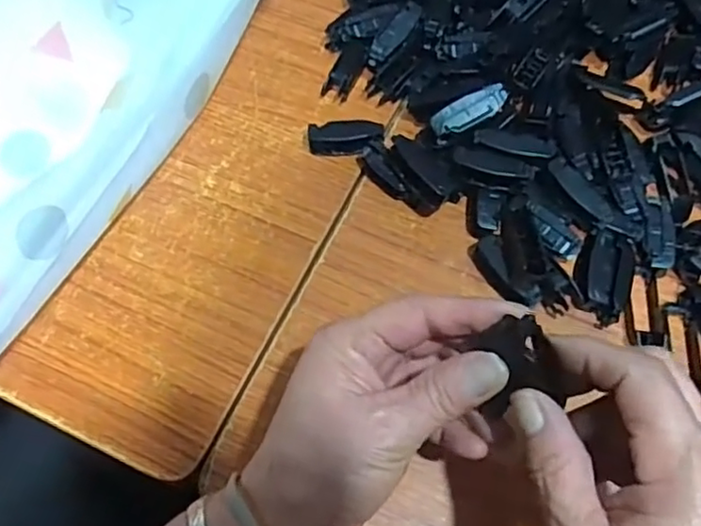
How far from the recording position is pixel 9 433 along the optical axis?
460 mm

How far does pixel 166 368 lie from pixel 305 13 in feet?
0.931

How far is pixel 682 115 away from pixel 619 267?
0.413 feet

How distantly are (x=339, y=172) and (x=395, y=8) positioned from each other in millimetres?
120

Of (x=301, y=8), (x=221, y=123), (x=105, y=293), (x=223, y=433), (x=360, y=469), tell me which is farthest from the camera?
(x=301, y=8)

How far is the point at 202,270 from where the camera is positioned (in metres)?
0.383

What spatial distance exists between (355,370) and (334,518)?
59 mm

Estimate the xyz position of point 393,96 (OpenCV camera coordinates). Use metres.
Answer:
(0.029, -0.112, 0.425)

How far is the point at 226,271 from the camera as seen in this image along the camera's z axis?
1.255 feet

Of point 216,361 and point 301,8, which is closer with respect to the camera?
point 216,361

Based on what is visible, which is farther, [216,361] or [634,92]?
[634,92]

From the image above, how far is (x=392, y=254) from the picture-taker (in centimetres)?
38.7

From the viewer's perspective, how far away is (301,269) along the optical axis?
1.256 ft

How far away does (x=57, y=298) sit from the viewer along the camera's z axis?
0.373 metres

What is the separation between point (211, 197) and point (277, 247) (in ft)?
0.188

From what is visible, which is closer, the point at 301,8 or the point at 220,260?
the point at 220,260

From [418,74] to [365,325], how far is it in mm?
219

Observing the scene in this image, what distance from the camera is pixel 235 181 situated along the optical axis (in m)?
0.410

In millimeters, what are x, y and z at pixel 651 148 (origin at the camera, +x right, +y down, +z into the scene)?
(189, -72, 396)

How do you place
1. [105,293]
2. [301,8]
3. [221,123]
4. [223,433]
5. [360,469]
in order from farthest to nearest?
1. [301,8]
2. [221,123]
3. [105,293]
4. [223,433]
5. [360,469]

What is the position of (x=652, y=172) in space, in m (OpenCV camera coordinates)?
(0.188, -0.057, 0.393)

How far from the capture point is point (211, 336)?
363 millimetres

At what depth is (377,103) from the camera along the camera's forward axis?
17.01 inches
